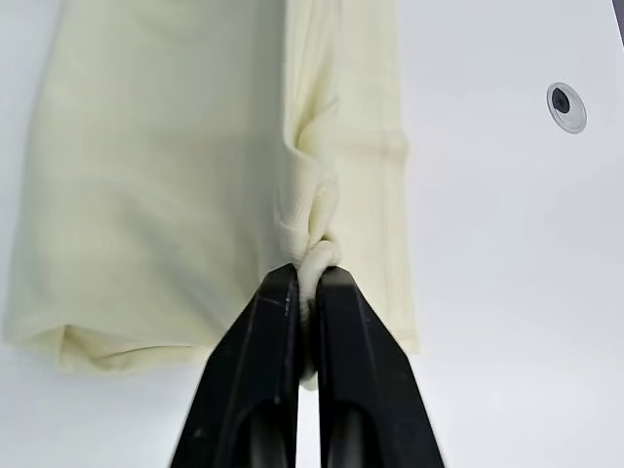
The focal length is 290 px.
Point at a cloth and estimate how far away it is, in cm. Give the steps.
Location: (176, 228)
Endpoints: (23, 186), (403, 186)
Span in pixels = 403 − 23 = 380 px
Physical span ≈ 23.4 cm
Distance from the camera = focal length × physical span ÷ span in pixels = 290 × 23.4 ÷ 380 = 17.9 cm
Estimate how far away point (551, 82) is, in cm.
31.4
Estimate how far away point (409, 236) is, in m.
0.23
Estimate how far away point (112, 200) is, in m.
0.16
